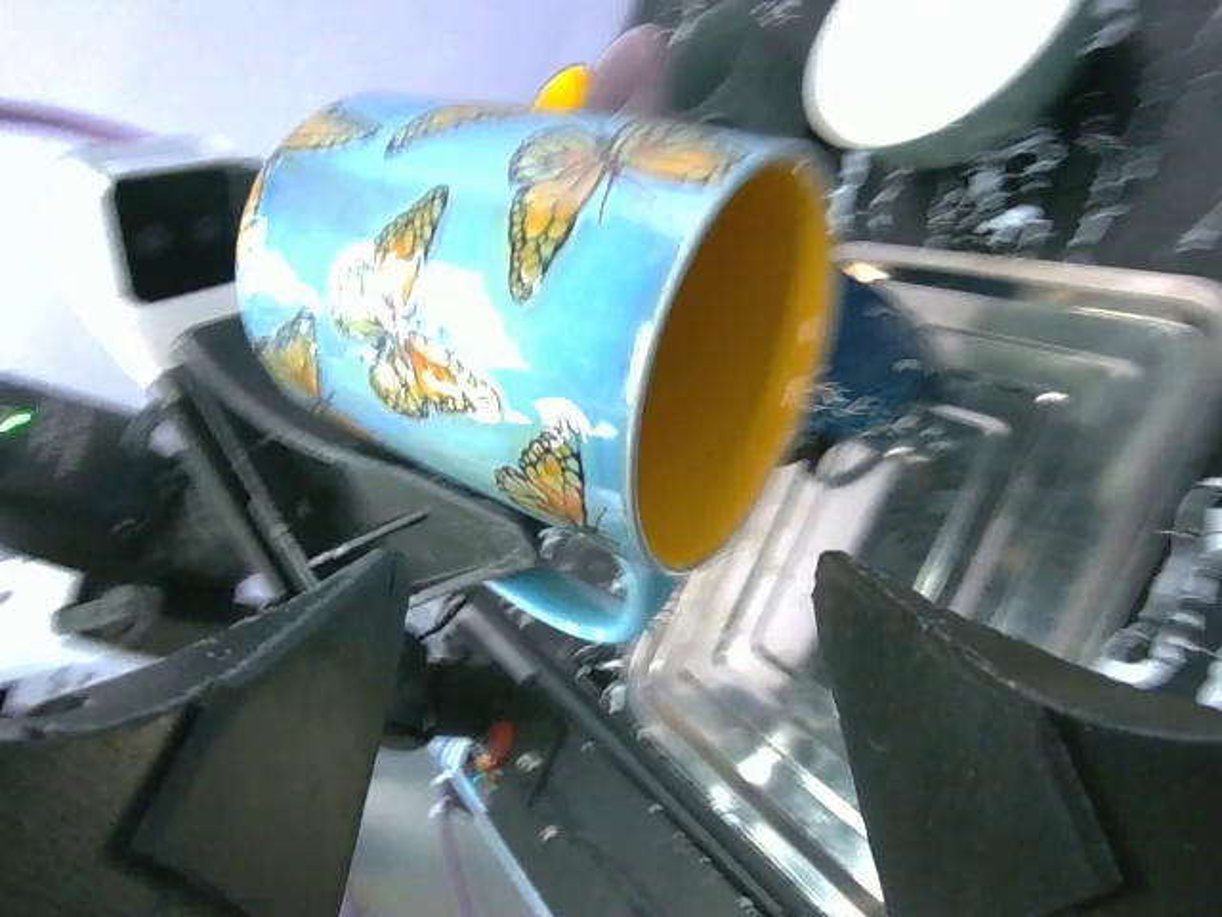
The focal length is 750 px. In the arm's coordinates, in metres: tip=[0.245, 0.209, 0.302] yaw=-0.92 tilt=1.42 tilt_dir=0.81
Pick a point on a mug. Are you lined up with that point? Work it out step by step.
Mug: pixel (478, 287)
Spot straight below the gripper: (1097, 711)
Error right in the picture ≈ 0.015 m, after correcting for the viewing angle (in raw pixels, the point is left of the landing spot)
Error up in the picture ≈ 0.035 m
Picture right, in the arm's axes = (cos(yaw), sin(yaw)) = (cos(-0.92), sin(-0.92)) = (0.606, -0.796)
Picture up, in the arm's axes = (-sin(yaw), cos(yaw)) = (0.796, 0.606)
Move = error right × picture right + error up × picture up = 0.015 × (0.606, -0.796) + 0.035 × (0.796, 0.606) = (0.037, 0.009) m
Goal = tip + move = (0.245, 0.209) + (0.037, 0.009) = (0.282, 0.218) m
Distance to move = √(0.037² + 0.009²) = 0.038 m
Lined up (within 0.02 m)? 0.038 ≥ 0.02, so no
